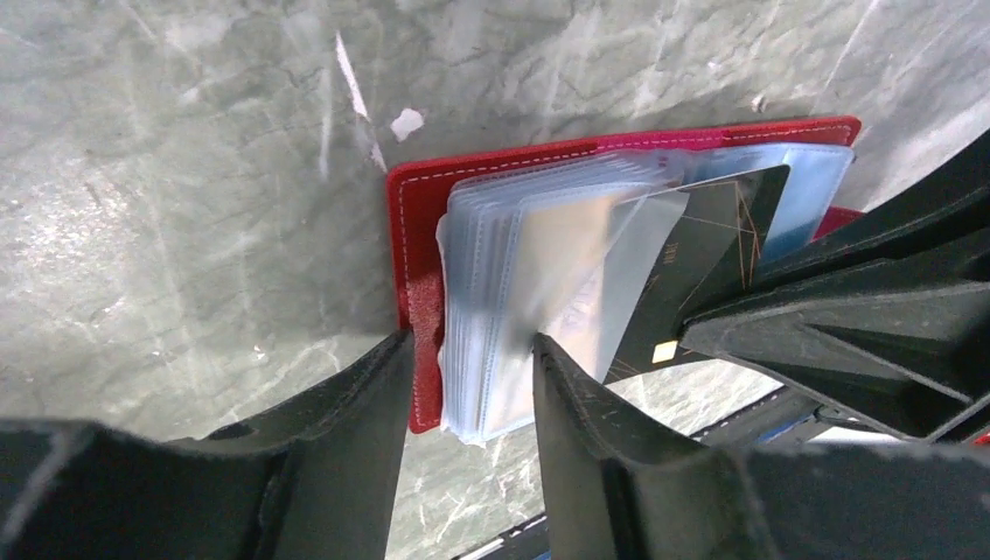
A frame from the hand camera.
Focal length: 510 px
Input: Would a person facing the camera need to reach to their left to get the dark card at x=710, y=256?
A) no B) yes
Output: B)
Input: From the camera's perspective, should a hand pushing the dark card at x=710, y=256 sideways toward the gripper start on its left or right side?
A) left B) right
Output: B)
